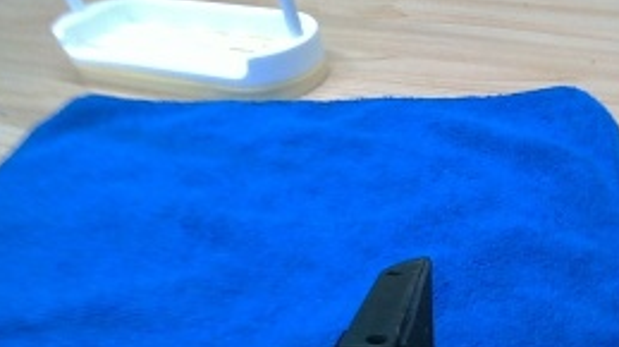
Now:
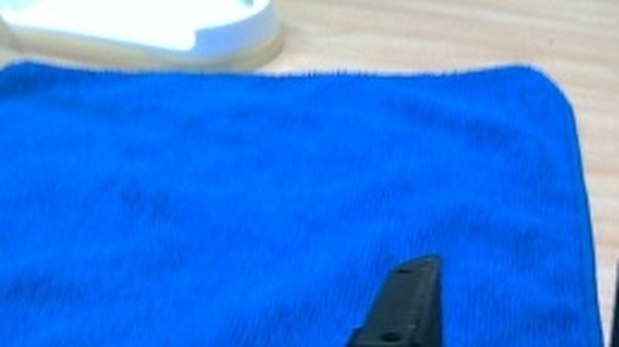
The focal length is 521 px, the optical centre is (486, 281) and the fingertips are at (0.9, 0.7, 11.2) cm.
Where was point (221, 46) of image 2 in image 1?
[271, 75]
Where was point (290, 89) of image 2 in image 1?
[338, 115]
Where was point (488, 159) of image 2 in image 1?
[538, 181]
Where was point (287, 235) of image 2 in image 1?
[342, 261]
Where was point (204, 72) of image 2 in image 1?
[255, 101]
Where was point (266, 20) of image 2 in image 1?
[314, 48]
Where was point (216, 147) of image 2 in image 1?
[268, 174]
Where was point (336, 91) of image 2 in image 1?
[383, 116]
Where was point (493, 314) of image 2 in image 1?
[553, 341]
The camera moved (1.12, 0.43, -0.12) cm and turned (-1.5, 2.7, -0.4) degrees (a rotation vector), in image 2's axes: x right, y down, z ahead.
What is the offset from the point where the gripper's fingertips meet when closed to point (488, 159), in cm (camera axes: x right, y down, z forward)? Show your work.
Same point in image 1: (538, 181)
Lens distortion: small
Corrected for the turn = (538, 181) rotated by (1.5, -2.7, 0.4) degrees = (514, 167)
Shift in x = 514 - 488 = 26 px
Pixels from centre = 514 - 486 = 28 px
Depth = (focal length · move right - pixels from centre · move ahead) / shift = (521 · 1.12 - 28 · (-0.12)) / 26 = (583.52 - (-3.36)) / 26 = 586.88 / 26 = 22.6 cm
Right of the camera = (x - centre x) · depth / focal length = (488 - 486) · 22.6 / 521 = 0.1 cm
Down from the camera = (y - centre y) · depth / focal length = (159 - 281) · 22.6 / 521 = -5.3 cm
From the fingertips = (right, down, depth) - fingertips = (0.1, -5.3, 22.6) - (0.9, 0.7, 11.2) = (-0.8, -6.0, 11.4) cm
If I closed now, would that point be between the fingertips? no
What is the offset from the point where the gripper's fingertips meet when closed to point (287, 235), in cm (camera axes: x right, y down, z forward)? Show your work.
Same point in image 1: (342, 261)
Lens distortion: small
Corrected for the turn = (342, 261) rotated by (1.5, -2.7, 0.4) degrees = (315, 246)
Shift in x = 315 - 287 = 28 px
Pixels from centre = 315 - 486 = -171 px
Depth = (focal length · move right - pixels from centre · move ahead) / shift = (521 · 1.12 - (-171) · (-0.12)) / 28 = (583.52 - 20.52) / 28 = 563 / 28 = 20.1 cm
Right of the camera = (x - centre x) · depth / focal length = (287 - 486) · 20.1 / 521 = -7.7 cm
Down from the camera = (y - centre y) · depth / focal length = (235 - 281) · 20.1 / 521 = -1.8 cm
From the fingertips = (right, down, depth) - fingertips = (-7.7, -1.8, 20.1) - (0.9, 0.7, 11.2) = (-8.6, -2.5, 8.9) cm
If I closed now, would that point be between the fingertips? no
